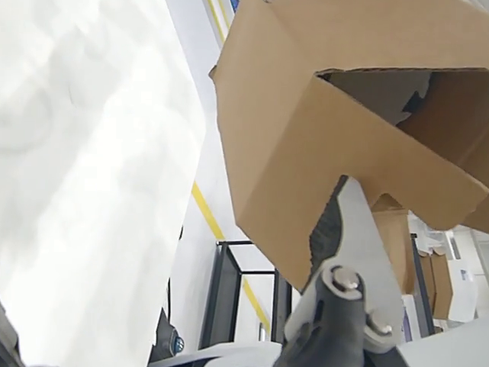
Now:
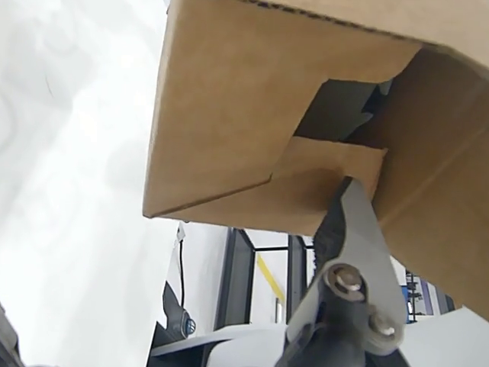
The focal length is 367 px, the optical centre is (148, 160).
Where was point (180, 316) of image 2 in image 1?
[169, 334]
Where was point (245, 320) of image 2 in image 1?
[230, 340]
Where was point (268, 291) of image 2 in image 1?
[252, 315]
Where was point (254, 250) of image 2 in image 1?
[240, 273]
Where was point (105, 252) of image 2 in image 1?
[113, 259]
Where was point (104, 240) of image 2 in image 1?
[113, 247]
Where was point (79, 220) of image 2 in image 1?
[92, 225]
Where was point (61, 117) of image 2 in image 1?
[81, 126]
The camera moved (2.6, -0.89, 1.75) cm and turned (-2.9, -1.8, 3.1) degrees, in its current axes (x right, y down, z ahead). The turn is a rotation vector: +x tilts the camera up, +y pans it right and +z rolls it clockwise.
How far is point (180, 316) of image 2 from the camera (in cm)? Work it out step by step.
Same point in image 1: (169, 334)
Lens distortion: small
With the camera's turn undone = (169, 334) rotated by (2.9, 1.8, -3.1) degrees = (189, 311)
Parallax in x = 189 - 180 = 9 px, too small to triangulate
Depth by eye ≈ 95.7 cm
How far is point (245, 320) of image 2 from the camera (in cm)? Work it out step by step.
Same point in image 1: (230, 340)
Lens distortion: small
With the camera's turn undone = (230, 340) rotated by (2.9, 1.8, -3.1) degrees = (249, 314)
Parallax in y = 314 - 320 = -6 px, too small to triangulate
Depth by eye ≈ 207.3 cm
